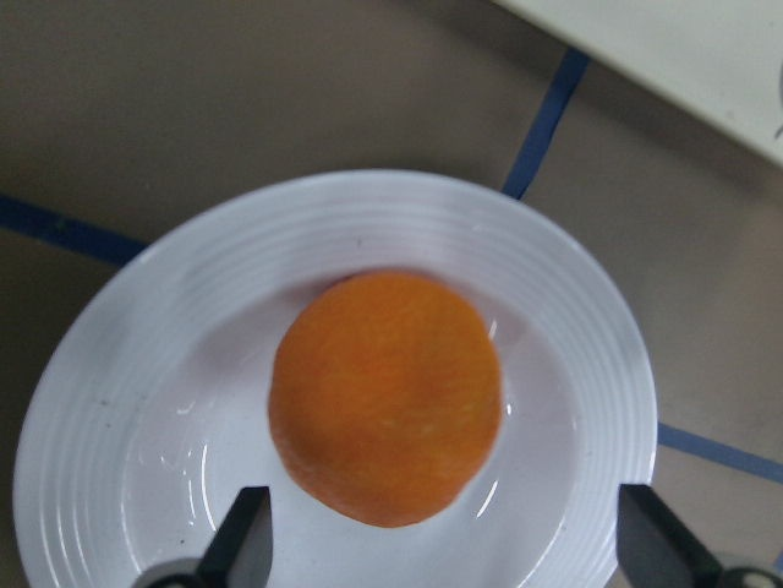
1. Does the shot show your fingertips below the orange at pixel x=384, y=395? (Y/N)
Y.
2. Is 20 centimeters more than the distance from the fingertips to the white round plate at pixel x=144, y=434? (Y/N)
Y
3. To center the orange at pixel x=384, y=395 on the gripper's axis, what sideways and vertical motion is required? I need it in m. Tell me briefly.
Move 0.015 meters left and 0.026 meters up.
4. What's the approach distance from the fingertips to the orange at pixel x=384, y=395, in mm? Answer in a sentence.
The forward distance from the fingertips along the gripper's pointing direction to the orange at pixel x=384, y=395 is 15 millimeters.
